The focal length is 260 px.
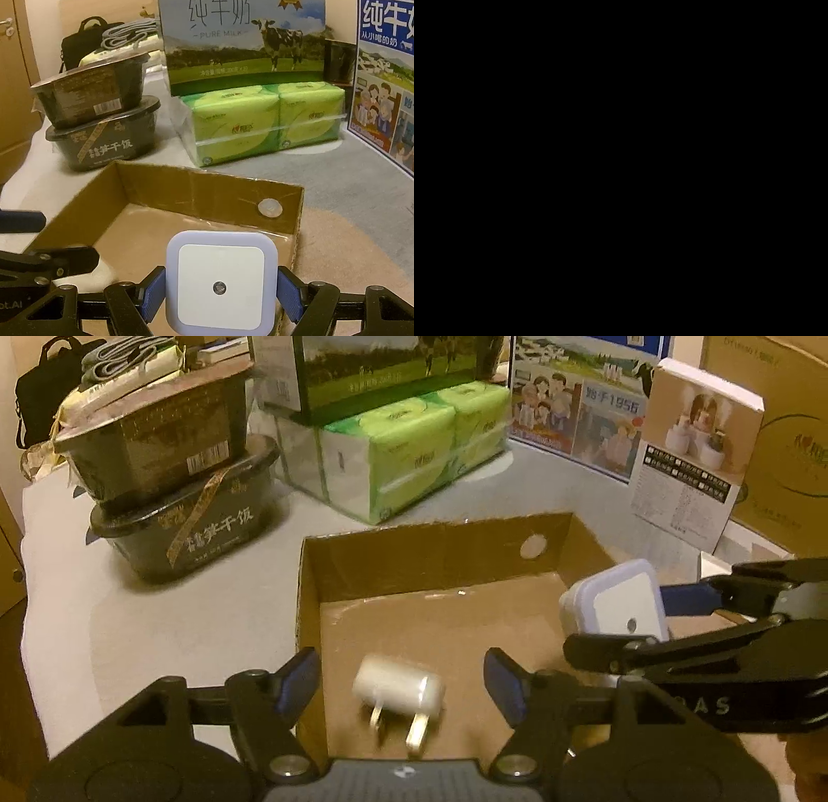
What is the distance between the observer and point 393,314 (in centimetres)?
6.1

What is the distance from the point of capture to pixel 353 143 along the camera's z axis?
0.420m

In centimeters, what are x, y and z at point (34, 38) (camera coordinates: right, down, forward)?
(-95.2, -76.2, 113.1)

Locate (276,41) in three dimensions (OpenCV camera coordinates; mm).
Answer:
(105, -203, 377)

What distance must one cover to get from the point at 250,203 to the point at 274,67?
252 mm

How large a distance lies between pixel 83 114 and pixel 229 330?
1.245 ft

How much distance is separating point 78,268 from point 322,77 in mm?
459

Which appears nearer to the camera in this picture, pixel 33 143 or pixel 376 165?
pixel 376 165

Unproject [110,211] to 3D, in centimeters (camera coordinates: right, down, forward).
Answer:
(-11.3, 4.8, 29.4)

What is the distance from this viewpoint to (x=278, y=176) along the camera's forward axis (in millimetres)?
353

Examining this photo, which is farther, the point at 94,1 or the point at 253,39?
the point at 94,1

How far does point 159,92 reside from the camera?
480 mm

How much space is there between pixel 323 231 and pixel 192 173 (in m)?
0.151

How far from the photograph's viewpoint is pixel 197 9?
329mm

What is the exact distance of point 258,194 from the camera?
0.249 m

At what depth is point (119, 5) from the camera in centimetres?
115.2

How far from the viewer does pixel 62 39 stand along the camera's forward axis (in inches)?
46.13

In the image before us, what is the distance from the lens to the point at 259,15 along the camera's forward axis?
351 millimetres

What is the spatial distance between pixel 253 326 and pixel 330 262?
0.501 feet

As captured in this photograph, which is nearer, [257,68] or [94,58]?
[257,68]

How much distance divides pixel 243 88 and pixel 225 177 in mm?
202

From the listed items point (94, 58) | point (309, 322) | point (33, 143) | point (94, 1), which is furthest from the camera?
point (94, 1)

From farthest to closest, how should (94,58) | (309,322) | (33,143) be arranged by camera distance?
(94,58) → (33,143) → (309,322)
